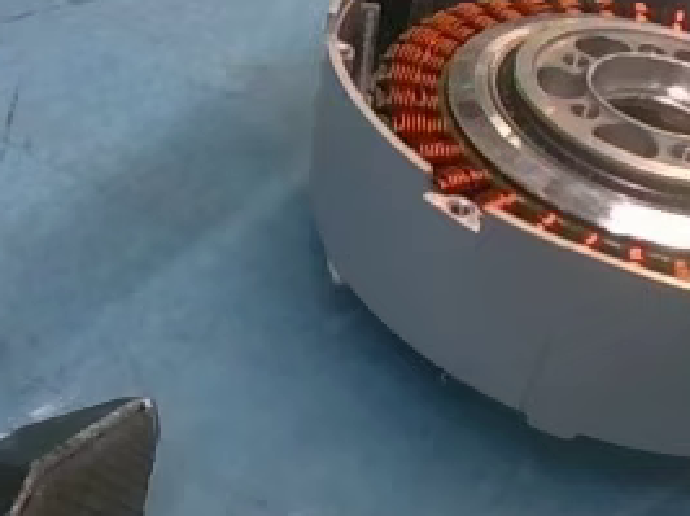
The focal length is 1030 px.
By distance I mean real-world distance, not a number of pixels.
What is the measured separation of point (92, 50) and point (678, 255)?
0.372 feet

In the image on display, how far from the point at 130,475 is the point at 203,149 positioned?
0.08m

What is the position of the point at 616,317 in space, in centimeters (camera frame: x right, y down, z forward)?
(2.8, 0.6, 10.3)

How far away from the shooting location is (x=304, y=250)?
15.1cm

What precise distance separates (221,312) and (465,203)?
0.139 ft

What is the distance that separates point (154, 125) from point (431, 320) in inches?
2.85

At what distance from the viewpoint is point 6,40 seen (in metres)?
0.18

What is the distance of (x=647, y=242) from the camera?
117 millimetres

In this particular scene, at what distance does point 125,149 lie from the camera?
0.538 ft

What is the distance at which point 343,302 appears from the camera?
0.14 meters

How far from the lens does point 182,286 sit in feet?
0.46

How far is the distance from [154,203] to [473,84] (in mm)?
50

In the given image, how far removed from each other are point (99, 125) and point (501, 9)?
6.6 centimetres

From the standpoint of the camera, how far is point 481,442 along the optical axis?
4.97 inches

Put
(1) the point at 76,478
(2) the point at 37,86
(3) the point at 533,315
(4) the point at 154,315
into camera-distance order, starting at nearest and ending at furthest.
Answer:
(1) the point at 76,478 → (3) the point at 533,315 → (4) the point at 154,315 → (2) the point at 37,86

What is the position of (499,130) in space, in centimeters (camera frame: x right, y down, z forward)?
(2.0, -1.6, 13.1)

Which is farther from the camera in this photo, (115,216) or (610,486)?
(115,216)

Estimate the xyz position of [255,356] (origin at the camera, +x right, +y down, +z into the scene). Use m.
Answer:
(-0.011, 0.013, 0.133)

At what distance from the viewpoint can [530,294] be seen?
10.7 cm

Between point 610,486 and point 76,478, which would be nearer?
point 76,478

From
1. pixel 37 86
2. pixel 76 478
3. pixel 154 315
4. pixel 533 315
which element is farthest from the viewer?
pixel 37 86

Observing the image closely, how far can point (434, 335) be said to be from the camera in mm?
118
